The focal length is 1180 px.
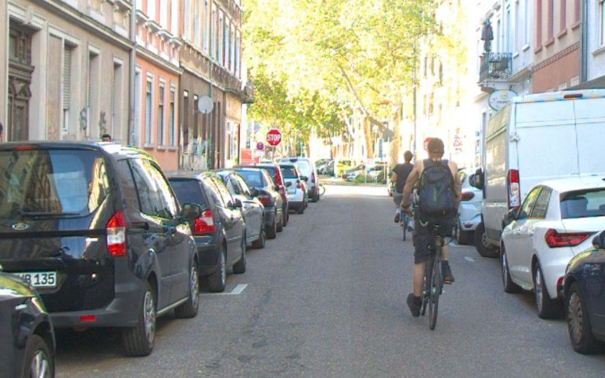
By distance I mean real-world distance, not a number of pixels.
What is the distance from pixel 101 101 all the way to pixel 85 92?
5.65 ft

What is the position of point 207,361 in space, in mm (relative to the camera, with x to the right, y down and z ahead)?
(-741, 1290, 9310)

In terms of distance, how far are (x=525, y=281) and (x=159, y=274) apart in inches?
210

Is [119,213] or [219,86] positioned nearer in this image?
[119,213]

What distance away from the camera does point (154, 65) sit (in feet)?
114

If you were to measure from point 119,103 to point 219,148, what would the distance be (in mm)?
21875

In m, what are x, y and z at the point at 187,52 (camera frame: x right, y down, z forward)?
(-3.98, -4.54, 41.24)

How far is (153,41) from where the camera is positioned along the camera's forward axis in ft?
113

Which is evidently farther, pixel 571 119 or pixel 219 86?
pixel 219 86

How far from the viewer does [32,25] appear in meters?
21.7

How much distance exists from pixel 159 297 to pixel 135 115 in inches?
841

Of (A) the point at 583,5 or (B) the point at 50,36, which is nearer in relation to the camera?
(B) the point at 50,36

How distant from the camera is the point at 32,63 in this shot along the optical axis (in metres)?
22.3

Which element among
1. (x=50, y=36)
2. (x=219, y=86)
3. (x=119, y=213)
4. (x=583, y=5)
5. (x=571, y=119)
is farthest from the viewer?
(x=219, y=86)

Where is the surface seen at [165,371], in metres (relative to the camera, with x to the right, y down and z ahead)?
(-1.02, 1.31, 8.93)

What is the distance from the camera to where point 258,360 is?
30.6 feet

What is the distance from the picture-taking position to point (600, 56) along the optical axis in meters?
28.4

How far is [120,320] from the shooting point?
919 centimetres

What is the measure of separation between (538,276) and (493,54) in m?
39.0

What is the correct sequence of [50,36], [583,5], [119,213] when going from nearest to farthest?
[119,213] → [50,36] → [583,5]

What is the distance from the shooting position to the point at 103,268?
9.16 m

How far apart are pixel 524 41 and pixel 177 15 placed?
12222 mm

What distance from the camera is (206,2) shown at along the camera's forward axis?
46.3m
